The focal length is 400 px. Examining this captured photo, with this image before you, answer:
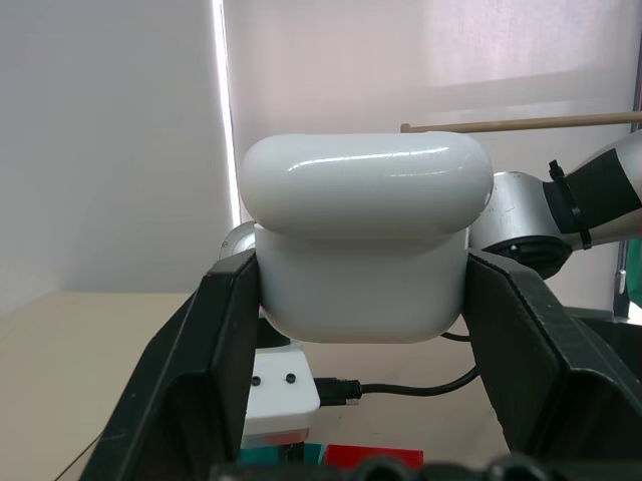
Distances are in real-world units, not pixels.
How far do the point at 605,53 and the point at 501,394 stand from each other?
1059 mm

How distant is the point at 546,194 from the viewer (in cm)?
27.3

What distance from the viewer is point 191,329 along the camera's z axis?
6.6 centimetres

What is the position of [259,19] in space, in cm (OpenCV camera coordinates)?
(-15.8, -56.0, 98.0)

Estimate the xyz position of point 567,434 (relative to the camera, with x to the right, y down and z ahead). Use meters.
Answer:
(0.040, 0.031, 0.063)

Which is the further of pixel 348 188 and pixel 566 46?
pixel 566 46

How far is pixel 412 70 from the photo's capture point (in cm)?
92.8

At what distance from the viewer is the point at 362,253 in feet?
0.294

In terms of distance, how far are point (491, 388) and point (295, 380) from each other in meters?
0.136

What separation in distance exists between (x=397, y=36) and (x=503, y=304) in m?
0.989

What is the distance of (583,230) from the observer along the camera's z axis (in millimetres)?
260

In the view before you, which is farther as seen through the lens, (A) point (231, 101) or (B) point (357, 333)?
(A) point (231, 101)

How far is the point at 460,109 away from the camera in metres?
0.927

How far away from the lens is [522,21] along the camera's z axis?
2.843 feet

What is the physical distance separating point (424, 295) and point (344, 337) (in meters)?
0.022

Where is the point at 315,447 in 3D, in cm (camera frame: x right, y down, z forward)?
(-0.5, 14.6, 27.8)

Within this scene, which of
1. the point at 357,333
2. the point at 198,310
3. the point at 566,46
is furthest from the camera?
the point at 566,46

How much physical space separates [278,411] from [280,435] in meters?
0.014

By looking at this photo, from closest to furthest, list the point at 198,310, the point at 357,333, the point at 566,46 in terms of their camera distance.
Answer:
the point at 198,310 < the point at 357,333 < the point at 566,46

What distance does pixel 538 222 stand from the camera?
26.0cm

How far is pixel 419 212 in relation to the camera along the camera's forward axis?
7.7 centimetres

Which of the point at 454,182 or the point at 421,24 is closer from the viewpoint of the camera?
the point at 454,182

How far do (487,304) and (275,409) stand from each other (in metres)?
0.134
